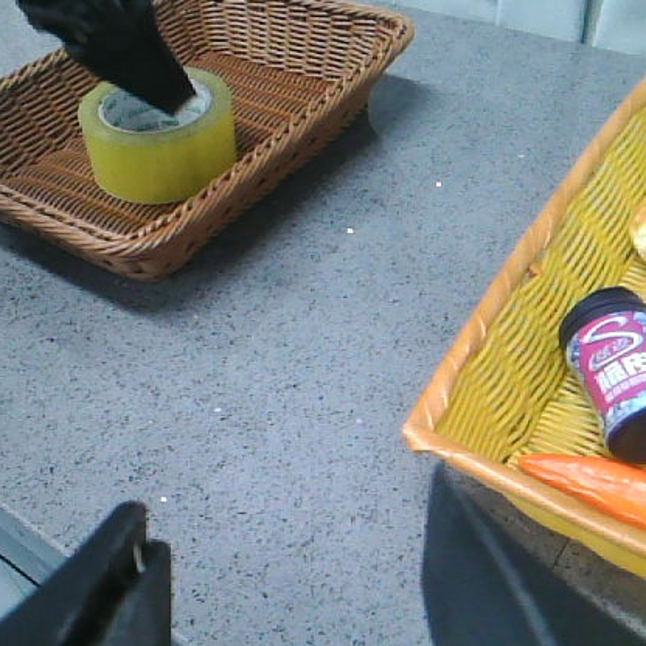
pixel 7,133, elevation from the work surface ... 38 millimetres
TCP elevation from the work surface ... 229 millimetres
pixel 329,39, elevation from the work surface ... 46 millimetres
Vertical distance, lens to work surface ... 334 millimetres
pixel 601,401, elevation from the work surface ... 42 millimetres
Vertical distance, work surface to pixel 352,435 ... 0 millimetres
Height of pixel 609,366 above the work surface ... 50 millimetres
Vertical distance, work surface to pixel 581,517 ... 68 millimetres
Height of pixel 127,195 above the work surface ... 21 millimetres
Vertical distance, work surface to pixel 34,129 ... 31 millimetres
